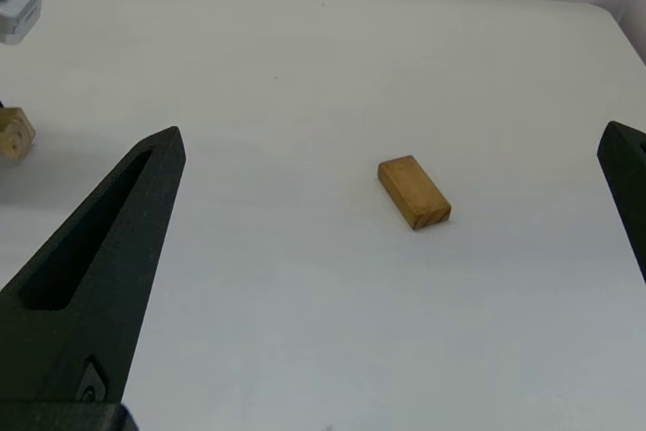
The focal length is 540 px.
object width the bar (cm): 3.1
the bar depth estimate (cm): 37.0
